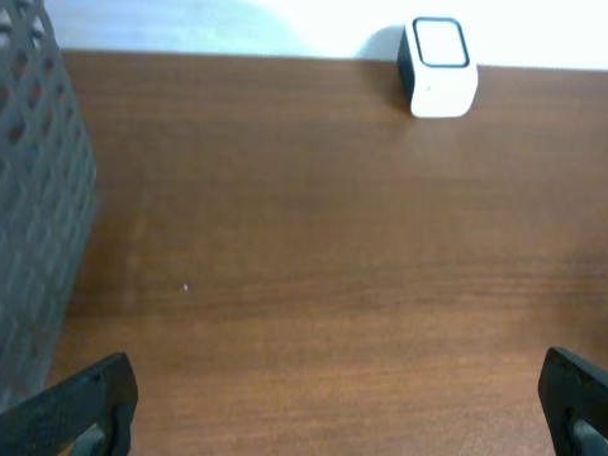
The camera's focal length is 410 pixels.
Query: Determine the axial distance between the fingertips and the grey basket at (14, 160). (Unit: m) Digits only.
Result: 0.17
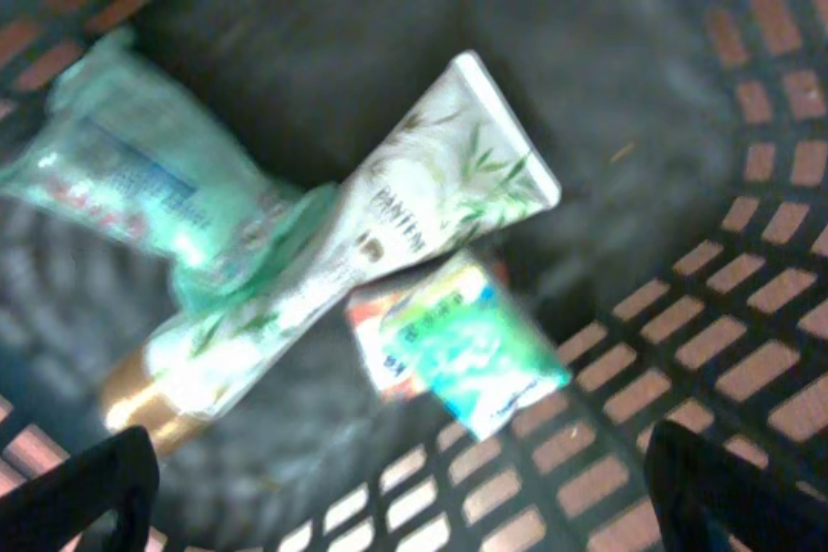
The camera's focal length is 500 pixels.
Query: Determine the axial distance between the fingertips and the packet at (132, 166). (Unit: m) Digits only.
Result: 0.11
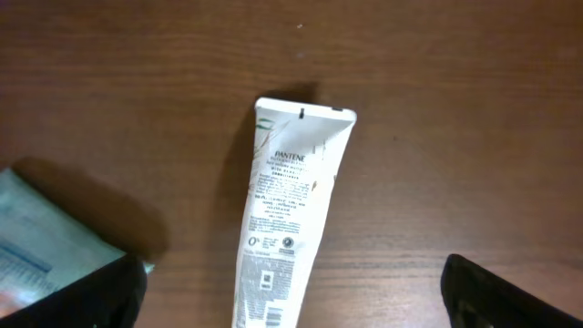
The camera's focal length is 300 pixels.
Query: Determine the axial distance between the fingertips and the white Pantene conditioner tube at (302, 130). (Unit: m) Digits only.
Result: 0.11
